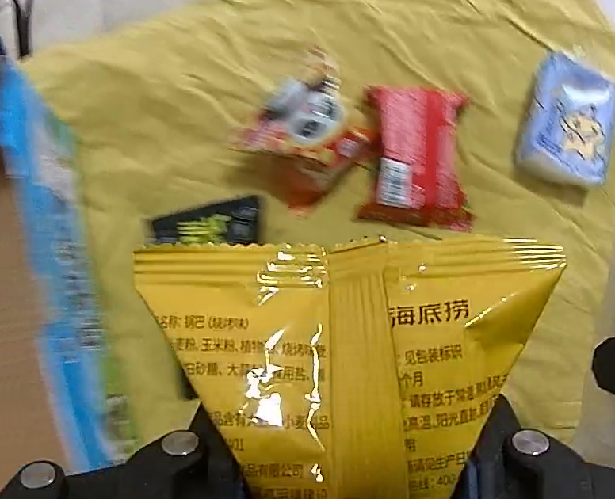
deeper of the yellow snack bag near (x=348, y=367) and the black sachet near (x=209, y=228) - The black sachet
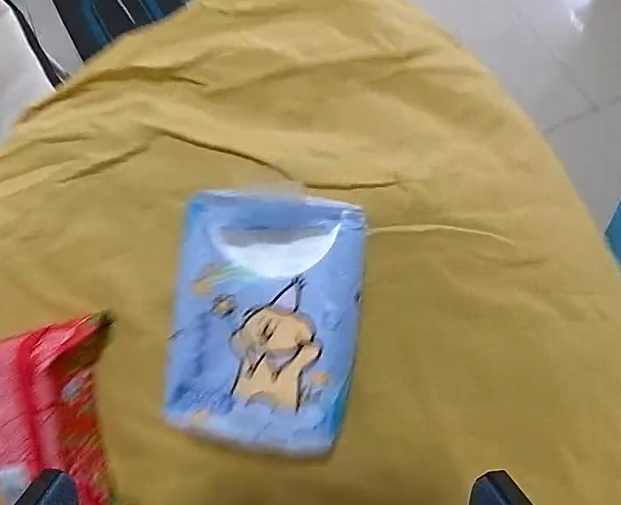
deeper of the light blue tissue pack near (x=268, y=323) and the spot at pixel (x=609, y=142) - The spot at pixel (x=609, y=142)
